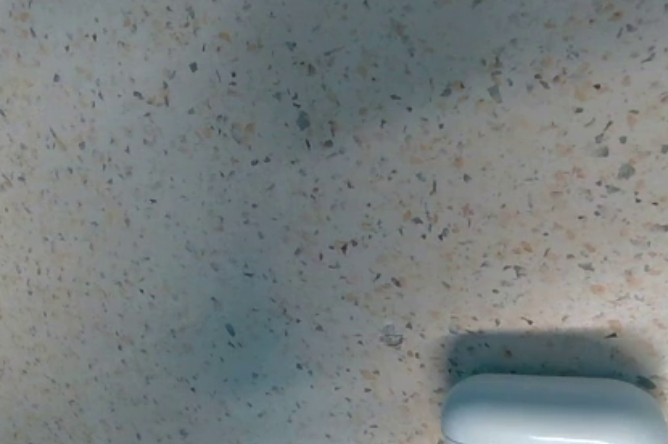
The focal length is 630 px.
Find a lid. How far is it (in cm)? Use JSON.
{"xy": [565, 419], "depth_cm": 16.1}
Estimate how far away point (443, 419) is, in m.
0.18
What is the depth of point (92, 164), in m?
0.23
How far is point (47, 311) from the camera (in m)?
0.28
